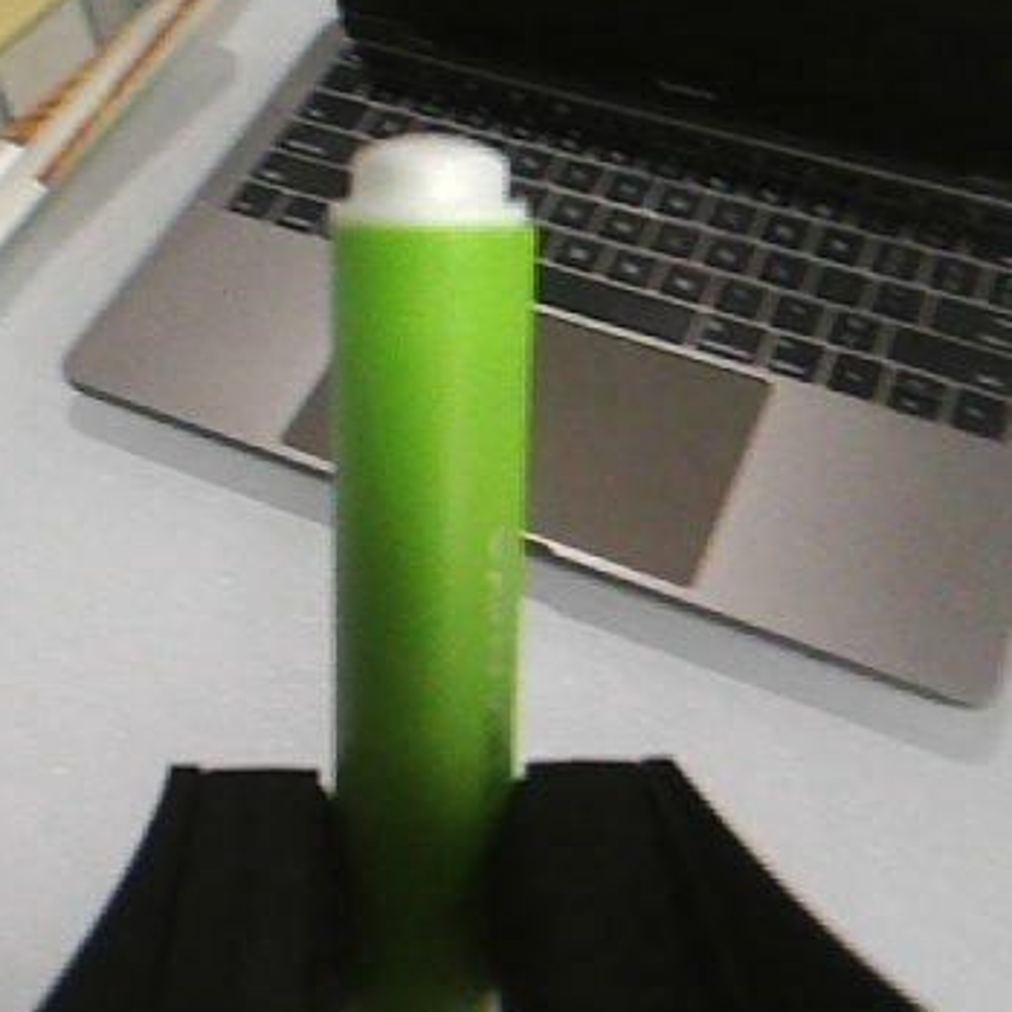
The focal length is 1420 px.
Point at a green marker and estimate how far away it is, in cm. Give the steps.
Pixel: (430, 245)
Edges: (337, 677), (514, 677)
Size in the image = 514 - 337 = 177 px
True size ~ 1.3 cm
Distance = focal length * true size / size in the image = 1420 * 1.3 / 177 = 10.4 cm
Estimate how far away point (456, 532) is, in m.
0.10
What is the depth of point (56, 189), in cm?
54.0
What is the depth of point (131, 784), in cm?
39.2
